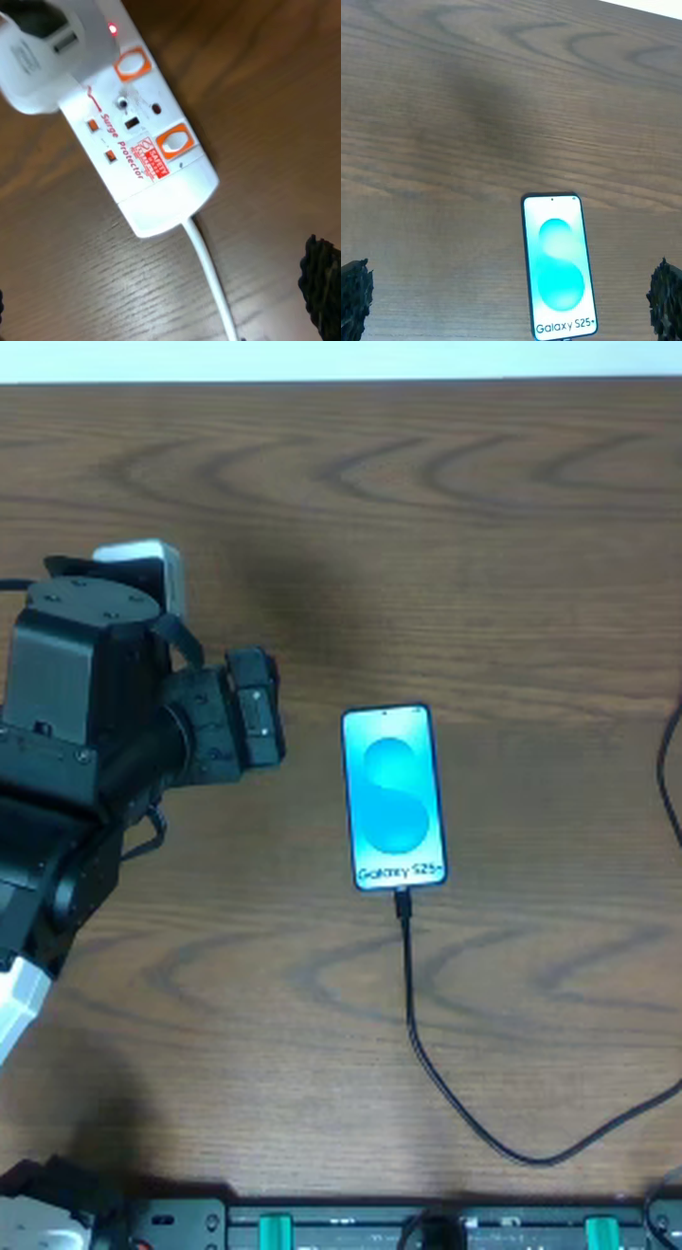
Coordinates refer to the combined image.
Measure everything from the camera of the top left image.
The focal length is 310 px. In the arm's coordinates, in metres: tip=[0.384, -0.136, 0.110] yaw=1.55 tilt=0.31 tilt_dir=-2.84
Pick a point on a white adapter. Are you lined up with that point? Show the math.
White adapter: at (33, 52)
Going straight down, the gripper lands at: (155, 202)
Error right in the image ≈ -0.062 m
Error up in the image ≈ 0.085 m
Image right, in the arm's axes = (cos(yaw), sin(yaw)) = (cos(1.55), sin(1.55)) = (0.021, 1.000)
Image up, in the arm's axes = (-sin(yaw), cos(yaw)) = (-1.000, 0.021)
Move = error right * image right + error up * image up = -0.062 * (0.021, 1.000) + 0.085 * (-1.000, 0.021) = (-0.086, -0.060) m
Target = tip + move = (0.384, -0.136) + (-0.086, -0.060) = (0.298, -0.196) m
Distance to move = sqrt((-0.086)^2 + (-0.060)^2) = 0.105 m
Lined up (within 0.02 m)? 0.105 >= 0.02, so no
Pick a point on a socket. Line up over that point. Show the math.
Socket: at (142, 151)
Going straight down, the gripper lands at: (155, 202)
Error right in the image ≈ -0.010 m
Error up in the image ≈ 0.033 m
Image right, in the arm's axes = (cos(yaw), sin(yaw)) = (cos(1.55), sin(1.55)) = (0.021, 1.000)
Image up, in the arm's axes = (-sin(yaw), cos(yaw)) = (-1.000, 0.021)
Move = error right * image right + error up * image up = -0.010 * (0.021, 1.000) + 0.033 * (-1.000, 0.021) = (-0.033, -0.009) m
Target = tip + move = (0.384, -0.136) + (-0.033, -0.009) = (0.351, -0.145) m
Distance to move = sqrt((-0.033)^2 + (-0.009)^2) = 0.034 m
Lined up before moving (within 0.02 m)? 0.034 >= 0.02, so no
